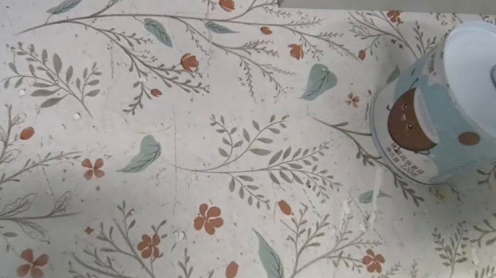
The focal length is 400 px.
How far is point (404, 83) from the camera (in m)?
0.24
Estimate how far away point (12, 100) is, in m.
0.21
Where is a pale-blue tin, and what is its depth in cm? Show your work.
Location: (460, 103)
Opposite edges: (433, 48), (480, 168)
Size in pixels = √((480 - 433)² + (168 - 48)²) = 129 px
Actual size ≈ 7.0 cm
Distance = focal length × actual size / size in pixels = 400 × 7.0 / 129 = 21.7 cm
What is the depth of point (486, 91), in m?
0.22
